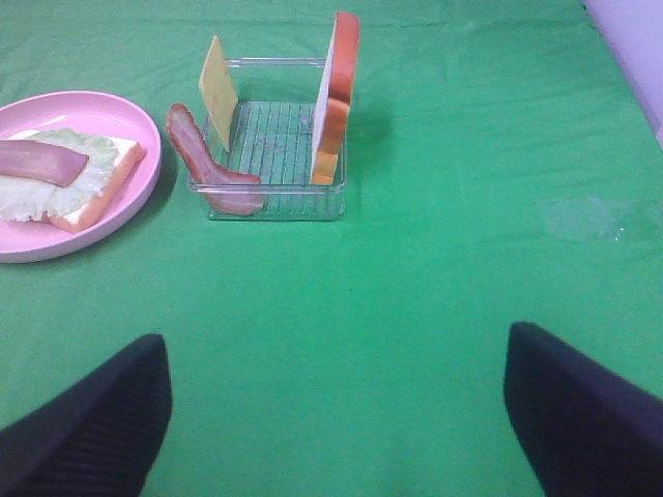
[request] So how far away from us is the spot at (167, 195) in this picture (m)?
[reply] 0.483 m
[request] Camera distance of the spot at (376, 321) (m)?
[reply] 0.397 m
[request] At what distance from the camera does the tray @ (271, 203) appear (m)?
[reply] 0.454 m
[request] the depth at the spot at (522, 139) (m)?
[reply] 0.533 m
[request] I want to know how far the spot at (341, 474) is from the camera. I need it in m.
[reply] 0.328 m
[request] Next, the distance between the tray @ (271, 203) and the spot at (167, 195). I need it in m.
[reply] 0.105 m
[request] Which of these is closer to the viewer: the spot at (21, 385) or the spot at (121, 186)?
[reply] the spot at (21, 385)
